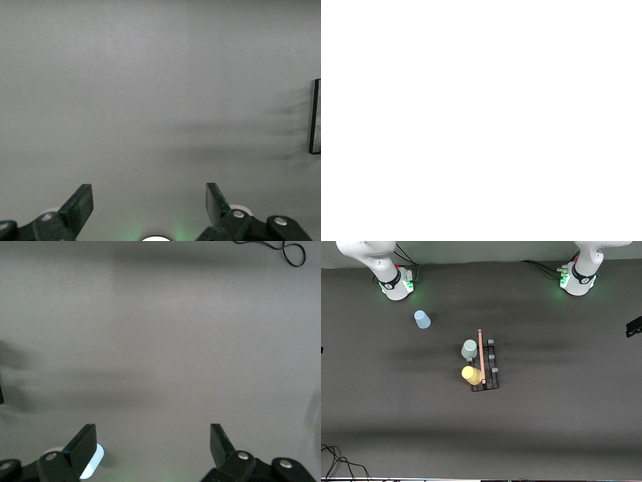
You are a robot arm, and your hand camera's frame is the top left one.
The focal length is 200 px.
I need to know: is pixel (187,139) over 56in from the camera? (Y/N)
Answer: N
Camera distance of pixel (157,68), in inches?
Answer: 21.1in
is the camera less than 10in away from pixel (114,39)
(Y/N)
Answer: N
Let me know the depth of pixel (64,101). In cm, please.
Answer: 56.4cm
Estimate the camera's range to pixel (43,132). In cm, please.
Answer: 58.8cm
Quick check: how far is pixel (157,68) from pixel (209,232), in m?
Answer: 0.495m
